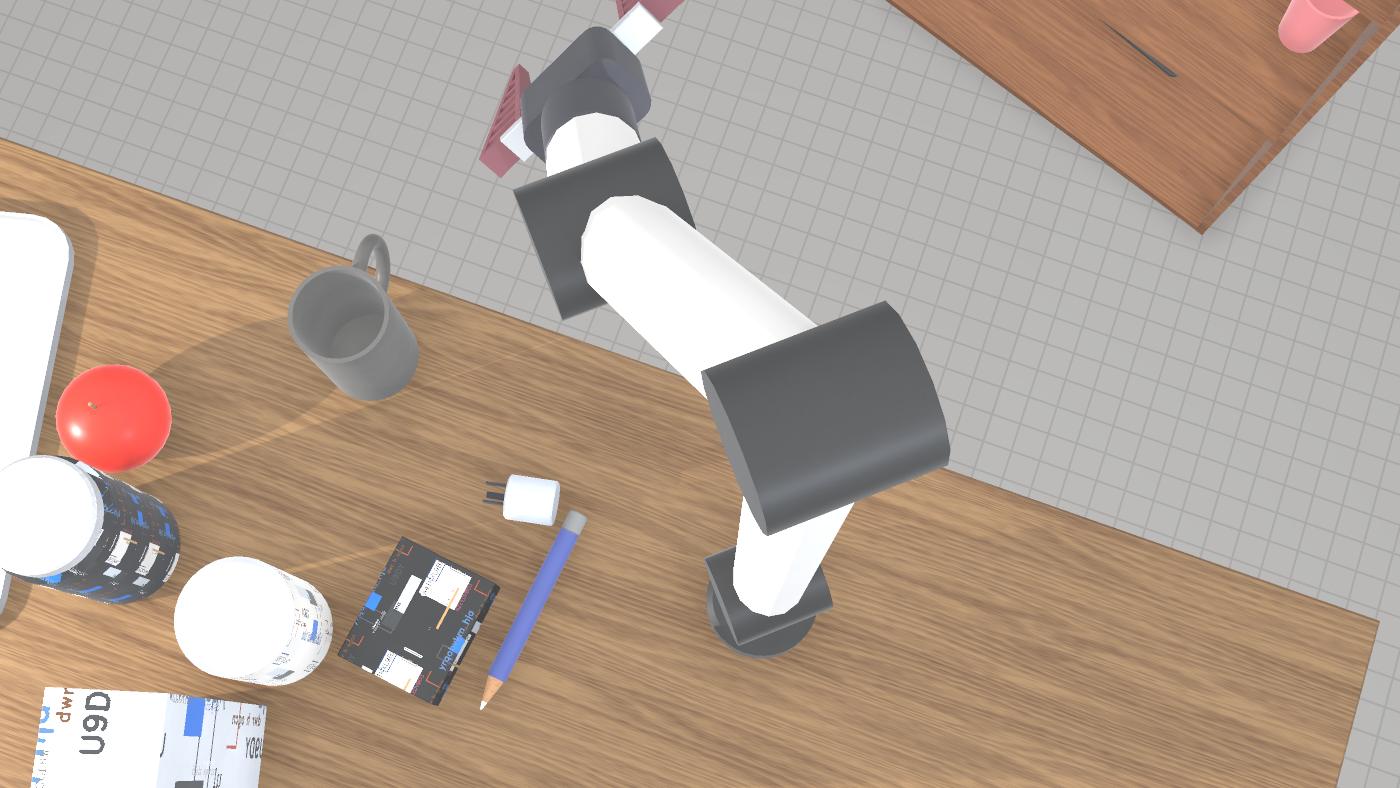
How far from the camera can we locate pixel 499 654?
3.462ft

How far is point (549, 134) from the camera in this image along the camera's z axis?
0.69 m

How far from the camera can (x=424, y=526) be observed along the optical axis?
1.09 meters

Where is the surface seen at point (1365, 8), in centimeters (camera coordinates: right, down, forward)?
(60.4, -35.0, 143.2)

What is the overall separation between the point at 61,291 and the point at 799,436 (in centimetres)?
81.1

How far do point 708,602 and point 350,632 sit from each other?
0.24m

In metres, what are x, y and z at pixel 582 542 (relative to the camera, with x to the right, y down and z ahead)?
(-0.081, 0.102, 1.084)

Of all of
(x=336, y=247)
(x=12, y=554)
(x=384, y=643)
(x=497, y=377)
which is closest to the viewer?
(x=12, y=554)

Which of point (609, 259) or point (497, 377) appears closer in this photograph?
point (609, 259)

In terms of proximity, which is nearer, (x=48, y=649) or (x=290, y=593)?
(x=290, y=593)

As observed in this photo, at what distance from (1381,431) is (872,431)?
1649 millimetres

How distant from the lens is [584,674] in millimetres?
1064

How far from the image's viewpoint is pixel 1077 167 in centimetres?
200.4

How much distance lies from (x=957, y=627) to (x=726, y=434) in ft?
2.02

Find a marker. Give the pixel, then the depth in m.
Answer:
(533, 604), 1.061 m

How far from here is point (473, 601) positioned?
1046 mm

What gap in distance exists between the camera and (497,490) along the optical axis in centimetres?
109.3

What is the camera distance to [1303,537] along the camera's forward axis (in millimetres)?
1896

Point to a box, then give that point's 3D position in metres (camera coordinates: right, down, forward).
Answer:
[419, 621], at (-0.185, 0.150, 1.043)
